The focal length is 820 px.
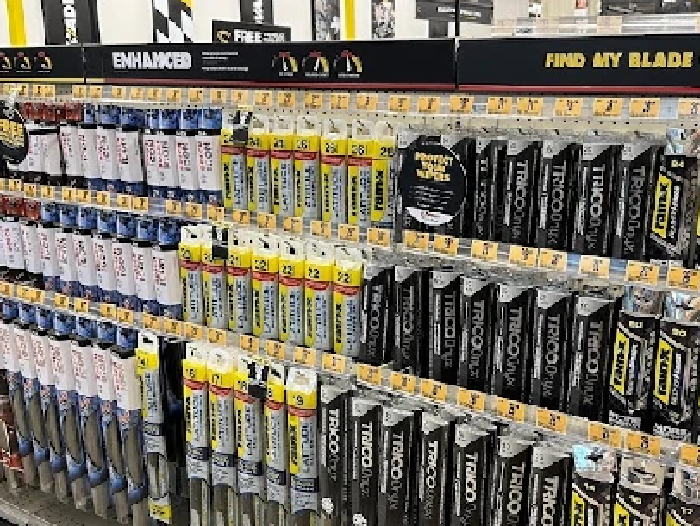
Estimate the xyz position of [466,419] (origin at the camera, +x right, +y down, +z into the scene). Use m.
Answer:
(0.31, 0.42, 2.16)

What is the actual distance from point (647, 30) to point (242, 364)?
60.7 inches

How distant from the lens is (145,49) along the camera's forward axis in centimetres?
290

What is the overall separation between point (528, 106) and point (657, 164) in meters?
0.35

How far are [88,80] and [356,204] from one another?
1.36 meters

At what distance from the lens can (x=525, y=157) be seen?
6.59 feet

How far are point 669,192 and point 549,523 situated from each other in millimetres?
850

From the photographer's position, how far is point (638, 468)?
1.83 m

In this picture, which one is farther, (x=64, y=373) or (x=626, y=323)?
(x=64, y=373)

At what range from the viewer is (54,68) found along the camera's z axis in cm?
324

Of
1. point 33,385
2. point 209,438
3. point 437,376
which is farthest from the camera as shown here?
point 33,385

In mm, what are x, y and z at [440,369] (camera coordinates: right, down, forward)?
(247, 291, 2197)

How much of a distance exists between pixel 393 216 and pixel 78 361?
4.94ft

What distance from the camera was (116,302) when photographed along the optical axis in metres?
3.03

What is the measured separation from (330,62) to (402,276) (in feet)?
2.14

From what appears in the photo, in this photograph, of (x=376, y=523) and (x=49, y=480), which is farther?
(x=49, y=480)

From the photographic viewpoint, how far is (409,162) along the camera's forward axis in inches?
85.5

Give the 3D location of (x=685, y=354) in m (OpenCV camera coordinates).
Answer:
(0.75, 0.20, 1.78)

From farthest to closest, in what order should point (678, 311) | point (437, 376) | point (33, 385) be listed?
1. point (33, 385)
2. point (437, 376)
3. point (678, 311)

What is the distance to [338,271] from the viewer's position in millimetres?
2388

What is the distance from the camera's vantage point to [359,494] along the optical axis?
7.74 feet

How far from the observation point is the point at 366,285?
7.70 feet

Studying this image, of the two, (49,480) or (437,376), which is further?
(49,480)
